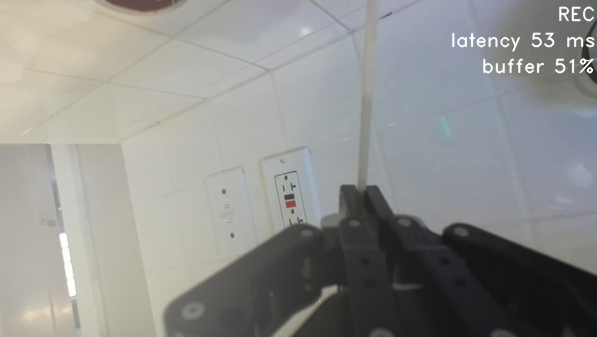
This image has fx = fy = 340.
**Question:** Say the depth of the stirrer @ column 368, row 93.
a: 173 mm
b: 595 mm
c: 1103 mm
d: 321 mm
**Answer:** a: 173 mm

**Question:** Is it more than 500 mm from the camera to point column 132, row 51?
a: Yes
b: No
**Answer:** b: No

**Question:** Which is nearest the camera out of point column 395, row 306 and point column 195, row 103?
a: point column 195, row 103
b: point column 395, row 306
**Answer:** b: point column 395, row 306

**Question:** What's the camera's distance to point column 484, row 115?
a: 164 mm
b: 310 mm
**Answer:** b: 310 mm

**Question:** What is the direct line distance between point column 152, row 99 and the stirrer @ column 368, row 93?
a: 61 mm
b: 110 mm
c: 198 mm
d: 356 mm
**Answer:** d: 356 mm

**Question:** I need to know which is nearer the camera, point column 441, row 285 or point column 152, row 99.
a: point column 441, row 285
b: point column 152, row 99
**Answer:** a: point column 441, row 285

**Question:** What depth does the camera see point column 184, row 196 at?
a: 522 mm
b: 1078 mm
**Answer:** a: 522 mm

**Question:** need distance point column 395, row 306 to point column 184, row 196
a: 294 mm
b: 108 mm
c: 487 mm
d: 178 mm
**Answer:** c: 487 mm

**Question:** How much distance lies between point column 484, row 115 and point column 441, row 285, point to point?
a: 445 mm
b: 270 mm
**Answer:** b: 270 mm

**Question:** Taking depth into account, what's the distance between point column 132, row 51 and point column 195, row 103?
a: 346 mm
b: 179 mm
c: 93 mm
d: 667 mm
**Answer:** b: 179 mm

